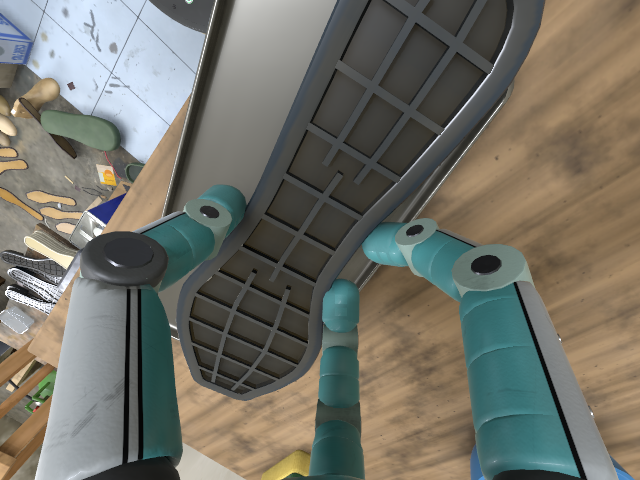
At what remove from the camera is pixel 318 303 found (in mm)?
146

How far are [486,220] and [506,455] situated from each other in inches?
6.61

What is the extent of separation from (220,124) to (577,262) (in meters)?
0.246

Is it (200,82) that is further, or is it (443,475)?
(443,475)

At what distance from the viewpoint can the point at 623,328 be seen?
0.693ft

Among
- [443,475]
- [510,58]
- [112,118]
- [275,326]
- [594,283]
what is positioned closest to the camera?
[510,58]

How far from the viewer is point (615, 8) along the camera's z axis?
13.3 centimetres

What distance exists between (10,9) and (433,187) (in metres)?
1.526

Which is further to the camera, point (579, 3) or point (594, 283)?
point (594, 283)

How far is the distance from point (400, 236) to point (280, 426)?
0.314 m

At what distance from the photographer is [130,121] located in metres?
1.084

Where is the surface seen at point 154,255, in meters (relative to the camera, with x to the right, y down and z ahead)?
(-0.042, 0.004, 0.074)

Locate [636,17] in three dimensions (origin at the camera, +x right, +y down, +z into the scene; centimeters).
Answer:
(14.5, -10.2, 13.3)

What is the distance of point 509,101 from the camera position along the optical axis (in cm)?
15.5

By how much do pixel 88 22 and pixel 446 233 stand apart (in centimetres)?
136.1

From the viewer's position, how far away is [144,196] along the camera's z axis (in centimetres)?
21.1

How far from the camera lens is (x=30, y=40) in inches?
38.80

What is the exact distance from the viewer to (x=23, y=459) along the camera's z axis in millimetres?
1217

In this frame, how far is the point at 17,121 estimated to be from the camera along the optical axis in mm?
1142

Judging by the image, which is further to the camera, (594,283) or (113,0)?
(113,0)

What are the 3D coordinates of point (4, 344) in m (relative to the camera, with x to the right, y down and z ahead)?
(-1.581, 0.524, 1.459)

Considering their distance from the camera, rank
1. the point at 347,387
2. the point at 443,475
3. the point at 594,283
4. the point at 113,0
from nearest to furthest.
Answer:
1. the point at 347,387
2. the point at 594,283
3. the point at 443,475
4. the point at 113,0

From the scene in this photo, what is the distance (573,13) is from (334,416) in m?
0.208
